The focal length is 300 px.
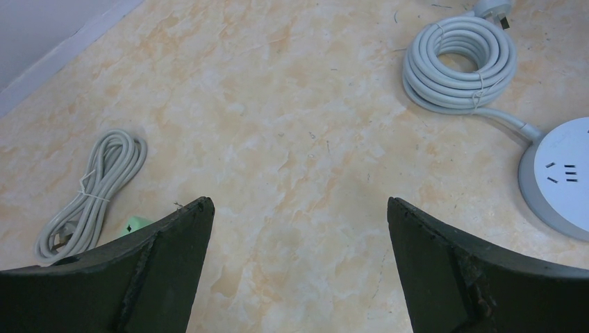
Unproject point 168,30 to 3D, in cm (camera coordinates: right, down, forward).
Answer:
(-20.3, -21.2, 46.2)

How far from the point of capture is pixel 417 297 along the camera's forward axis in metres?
0.11

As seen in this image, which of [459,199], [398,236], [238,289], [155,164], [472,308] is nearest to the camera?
[472,308]

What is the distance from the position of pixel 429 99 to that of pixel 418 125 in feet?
0.10

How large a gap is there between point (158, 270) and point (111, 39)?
1.743ft

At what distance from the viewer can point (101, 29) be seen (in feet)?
1.65

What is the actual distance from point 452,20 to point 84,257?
0.37 meters

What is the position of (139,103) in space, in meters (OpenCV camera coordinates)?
(-0.230, -0.091, 0.429)

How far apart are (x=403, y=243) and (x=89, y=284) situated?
0.11m

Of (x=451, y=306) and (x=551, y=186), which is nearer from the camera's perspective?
(x=451, y=306)

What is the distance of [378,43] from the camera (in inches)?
14.54

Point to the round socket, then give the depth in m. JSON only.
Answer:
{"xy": [562, 180], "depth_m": 0.254}

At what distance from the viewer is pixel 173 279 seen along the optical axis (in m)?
0.10

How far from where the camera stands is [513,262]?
72 mm

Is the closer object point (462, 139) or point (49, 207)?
point (462, 139)

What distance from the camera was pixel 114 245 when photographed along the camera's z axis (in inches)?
3.46

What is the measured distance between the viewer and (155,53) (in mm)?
453

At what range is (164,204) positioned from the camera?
369mm
